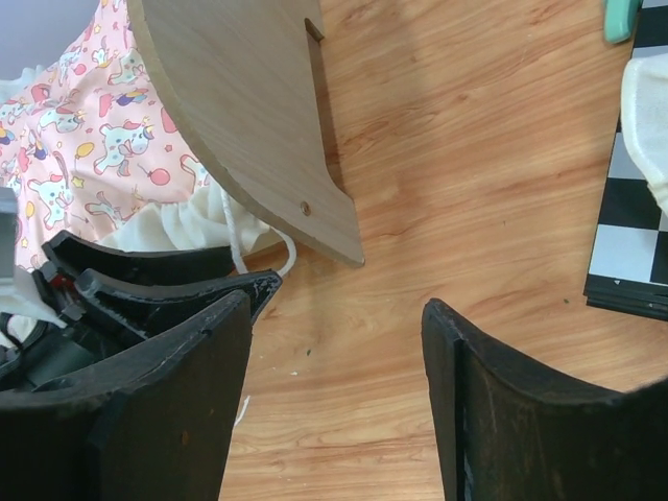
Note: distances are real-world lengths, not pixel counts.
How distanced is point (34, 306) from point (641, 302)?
346mm

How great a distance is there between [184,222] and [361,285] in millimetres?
171

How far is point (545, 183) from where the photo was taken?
36.7 centimetres

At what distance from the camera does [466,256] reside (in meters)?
0.384

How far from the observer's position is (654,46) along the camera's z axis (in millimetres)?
316

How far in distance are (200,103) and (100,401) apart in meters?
0.254

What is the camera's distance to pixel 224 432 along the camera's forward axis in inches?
4.74

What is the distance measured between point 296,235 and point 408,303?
0.399 ft

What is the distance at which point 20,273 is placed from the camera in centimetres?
22.6

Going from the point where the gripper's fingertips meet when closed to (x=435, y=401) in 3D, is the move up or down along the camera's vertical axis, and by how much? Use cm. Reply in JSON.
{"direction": "down", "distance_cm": 2.4}

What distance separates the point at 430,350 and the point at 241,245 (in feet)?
0.749

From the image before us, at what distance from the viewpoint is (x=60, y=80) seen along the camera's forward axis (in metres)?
0.560

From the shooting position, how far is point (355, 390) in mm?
402

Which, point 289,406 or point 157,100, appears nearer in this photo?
point 157,100

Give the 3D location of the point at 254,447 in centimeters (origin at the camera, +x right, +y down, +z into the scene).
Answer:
(-7.7, 19.2, 43.9)

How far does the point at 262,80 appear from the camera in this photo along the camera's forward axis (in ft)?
1.209

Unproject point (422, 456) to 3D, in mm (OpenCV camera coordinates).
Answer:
(71, 165, 354)

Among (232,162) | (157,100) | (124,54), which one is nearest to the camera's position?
(232,162)

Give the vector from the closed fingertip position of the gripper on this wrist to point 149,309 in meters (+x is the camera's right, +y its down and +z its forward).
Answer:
(-0.099, 0.014, 0.094)

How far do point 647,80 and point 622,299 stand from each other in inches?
5.31

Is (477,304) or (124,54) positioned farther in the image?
(124,54)

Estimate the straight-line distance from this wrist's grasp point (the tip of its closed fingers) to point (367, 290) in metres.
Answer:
0.278

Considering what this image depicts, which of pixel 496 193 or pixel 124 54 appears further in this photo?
pixel 124 54

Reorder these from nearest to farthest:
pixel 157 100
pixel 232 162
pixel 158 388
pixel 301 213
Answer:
pixel 158 388 → pixel 232 162 → pixel 301 213 → pixel 157 100

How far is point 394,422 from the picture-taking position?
1.230ft

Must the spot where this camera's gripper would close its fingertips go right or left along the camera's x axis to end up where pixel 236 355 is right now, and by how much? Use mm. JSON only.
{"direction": "left", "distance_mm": 29}

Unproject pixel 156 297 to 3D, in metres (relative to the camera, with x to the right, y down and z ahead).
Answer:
(-0.095, 0.025, 0.244)
